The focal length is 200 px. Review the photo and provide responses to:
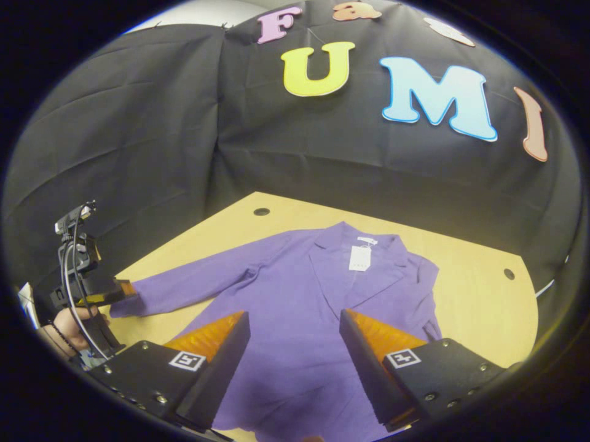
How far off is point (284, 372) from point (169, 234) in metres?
1.056

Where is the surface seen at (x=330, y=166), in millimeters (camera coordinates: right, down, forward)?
(122, -210, 641)

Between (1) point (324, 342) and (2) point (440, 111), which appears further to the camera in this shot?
(2) point (440, 111)

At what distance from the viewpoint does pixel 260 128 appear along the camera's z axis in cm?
72.6

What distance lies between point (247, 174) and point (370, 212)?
563 millimetres

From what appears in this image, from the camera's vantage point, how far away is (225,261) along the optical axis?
404 millimetres

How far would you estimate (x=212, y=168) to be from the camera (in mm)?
972

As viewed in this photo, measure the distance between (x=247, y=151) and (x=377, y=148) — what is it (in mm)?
549

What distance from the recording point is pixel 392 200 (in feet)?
1.868

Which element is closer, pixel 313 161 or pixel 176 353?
pixel 176 353

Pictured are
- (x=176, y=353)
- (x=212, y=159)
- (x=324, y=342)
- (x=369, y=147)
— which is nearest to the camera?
(x=176, y=353)

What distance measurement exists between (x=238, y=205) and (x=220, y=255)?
1.009ft

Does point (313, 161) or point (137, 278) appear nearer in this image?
point (137, 278)

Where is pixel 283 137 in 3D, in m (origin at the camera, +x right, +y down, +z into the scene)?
(-0.043, -0.363, 0.691)

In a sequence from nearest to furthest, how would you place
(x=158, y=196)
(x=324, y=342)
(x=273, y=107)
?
(x=324, y=342)
(x=273, y=107)
(x=158, y=196)

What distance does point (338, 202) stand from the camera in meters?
0.678

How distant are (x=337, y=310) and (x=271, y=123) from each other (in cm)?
74.5

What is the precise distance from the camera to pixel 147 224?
84.2cm

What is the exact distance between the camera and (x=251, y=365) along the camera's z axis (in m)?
0.203

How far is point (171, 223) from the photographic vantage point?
94.9 cm

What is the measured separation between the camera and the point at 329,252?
0.440m

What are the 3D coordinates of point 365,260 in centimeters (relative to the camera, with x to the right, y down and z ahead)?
(15.5, 9.8, 40.4)

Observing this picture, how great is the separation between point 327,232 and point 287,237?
0.338 feet
